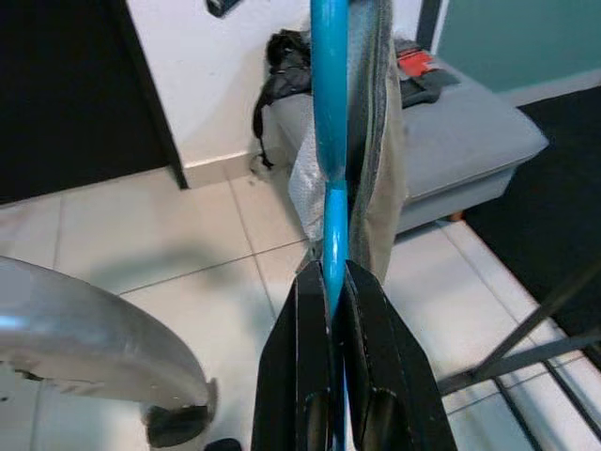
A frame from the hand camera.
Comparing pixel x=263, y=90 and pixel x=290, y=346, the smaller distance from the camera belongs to pixel x=290, y=346.
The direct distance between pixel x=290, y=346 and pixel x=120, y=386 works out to 0.395 m.
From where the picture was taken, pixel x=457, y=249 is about 1.043 m away.
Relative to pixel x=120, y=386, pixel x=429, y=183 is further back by 0.411 m.
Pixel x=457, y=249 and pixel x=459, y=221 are 0.113 m apart.
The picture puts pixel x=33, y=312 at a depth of 0.303 m.
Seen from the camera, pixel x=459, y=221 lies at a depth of 1.117 m.
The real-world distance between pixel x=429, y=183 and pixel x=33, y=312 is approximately 0.712 m.
